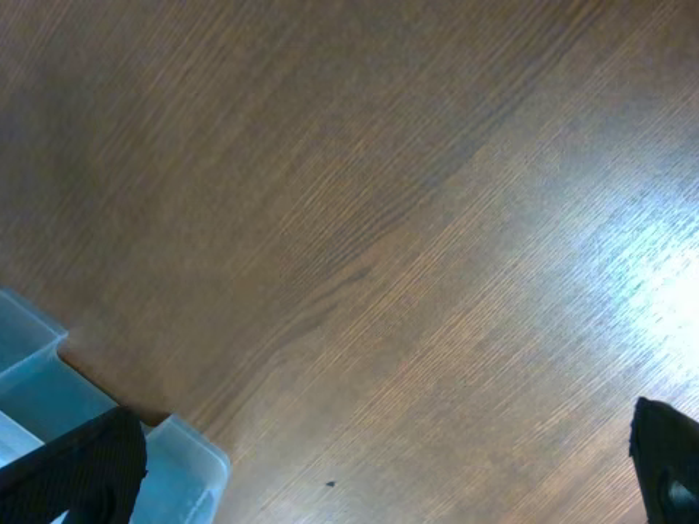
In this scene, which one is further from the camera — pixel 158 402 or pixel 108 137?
pixel 158 402

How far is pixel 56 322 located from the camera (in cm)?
37.8

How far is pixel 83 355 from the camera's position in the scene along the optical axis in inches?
15.03

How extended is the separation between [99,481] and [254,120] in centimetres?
28.7

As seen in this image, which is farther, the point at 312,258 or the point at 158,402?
the point at 158,402

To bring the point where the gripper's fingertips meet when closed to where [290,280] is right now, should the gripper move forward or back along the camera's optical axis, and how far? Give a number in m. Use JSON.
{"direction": "forward", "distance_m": 0.259}

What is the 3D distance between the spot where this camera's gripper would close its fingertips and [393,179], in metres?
0.257

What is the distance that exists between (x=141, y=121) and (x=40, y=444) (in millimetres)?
222

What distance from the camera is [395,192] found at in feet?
1.098

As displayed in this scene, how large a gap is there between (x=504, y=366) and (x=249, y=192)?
229 mm

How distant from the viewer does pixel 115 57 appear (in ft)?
1.094

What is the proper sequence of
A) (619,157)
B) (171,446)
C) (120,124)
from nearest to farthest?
(619,157)
(120,124)
(171,446)

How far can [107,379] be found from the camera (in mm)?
384

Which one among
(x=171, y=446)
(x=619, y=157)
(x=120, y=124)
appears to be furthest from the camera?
(x=171, y=446)

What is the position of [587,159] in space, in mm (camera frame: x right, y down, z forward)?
(164, -71, 318)

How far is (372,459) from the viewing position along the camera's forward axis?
0.378 metres

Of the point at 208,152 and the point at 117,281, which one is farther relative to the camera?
the point at 117,281

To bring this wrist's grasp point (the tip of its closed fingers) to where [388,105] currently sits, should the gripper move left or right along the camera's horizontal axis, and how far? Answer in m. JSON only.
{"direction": "right", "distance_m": 0.023}

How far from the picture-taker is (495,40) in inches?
12.15

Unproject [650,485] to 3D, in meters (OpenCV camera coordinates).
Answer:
(0.057, 0.042, 0.086)

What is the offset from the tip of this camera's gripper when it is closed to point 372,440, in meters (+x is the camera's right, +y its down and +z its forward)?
(0.014, 0.107, 0.280)

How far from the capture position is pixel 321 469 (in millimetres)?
384

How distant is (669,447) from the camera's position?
8.0 cm

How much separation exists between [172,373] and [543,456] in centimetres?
30.0

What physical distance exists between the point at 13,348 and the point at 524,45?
414mm

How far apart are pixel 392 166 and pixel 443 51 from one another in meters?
0.083

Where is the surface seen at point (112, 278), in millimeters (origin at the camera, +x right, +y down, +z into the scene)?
(-180, 13, 367)
